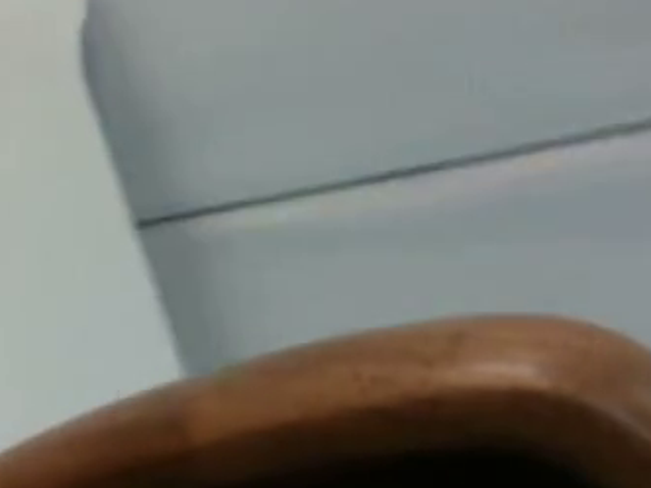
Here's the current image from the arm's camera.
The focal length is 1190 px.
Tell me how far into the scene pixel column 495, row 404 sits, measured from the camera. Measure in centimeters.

9.3 cm

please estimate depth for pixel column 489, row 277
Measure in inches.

22.8 in

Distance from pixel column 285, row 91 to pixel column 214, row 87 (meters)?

0.041 m

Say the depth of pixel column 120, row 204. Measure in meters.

0.624 m

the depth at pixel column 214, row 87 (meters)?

0.614 m

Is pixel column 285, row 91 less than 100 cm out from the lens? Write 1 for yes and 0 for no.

1

